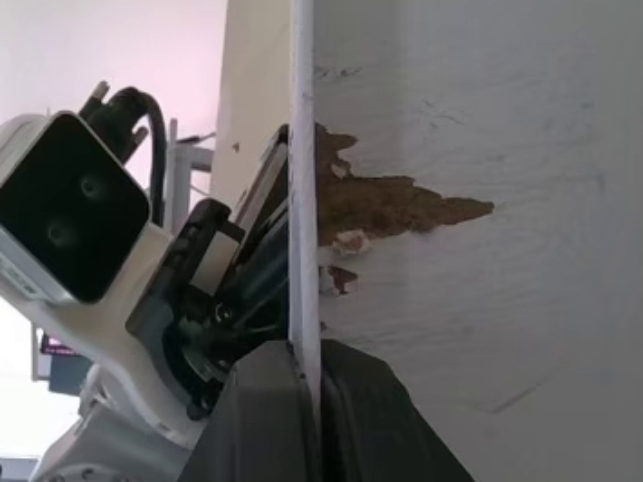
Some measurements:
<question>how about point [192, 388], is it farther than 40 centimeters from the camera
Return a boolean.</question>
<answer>False</answer>
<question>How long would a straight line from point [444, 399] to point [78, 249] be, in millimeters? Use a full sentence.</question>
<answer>The vector from point [444, 399] to point [78, 249] has a length of 109 millimeters.</answer>
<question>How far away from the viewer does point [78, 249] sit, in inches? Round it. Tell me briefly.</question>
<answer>Looking through the camera, point [78, 249] is about 7 inches away.</answer>
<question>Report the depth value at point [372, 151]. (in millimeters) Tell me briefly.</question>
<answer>Point [372, 151] has a depth from the camera of 126 millimeters.</answer>
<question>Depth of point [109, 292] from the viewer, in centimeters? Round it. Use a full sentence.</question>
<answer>In this image, the depth of point [109, 292] is roughly 19 centimeters.</answer>
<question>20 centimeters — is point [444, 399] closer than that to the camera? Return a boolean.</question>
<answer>True</answer>
